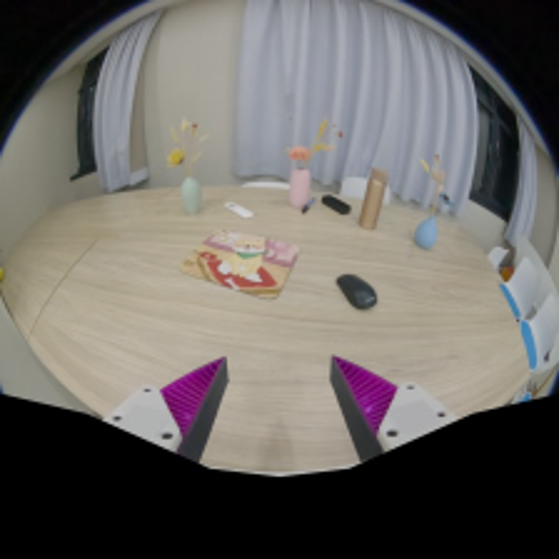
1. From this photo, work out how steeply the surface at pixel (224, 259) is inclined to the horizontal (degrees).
0
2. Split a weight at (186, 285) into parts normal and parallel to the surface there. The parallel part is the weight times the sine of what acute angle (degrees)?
0
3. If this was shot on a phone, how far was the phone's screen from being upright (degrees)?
43
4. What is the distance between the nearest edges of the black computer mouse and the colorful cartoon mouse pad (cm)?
11
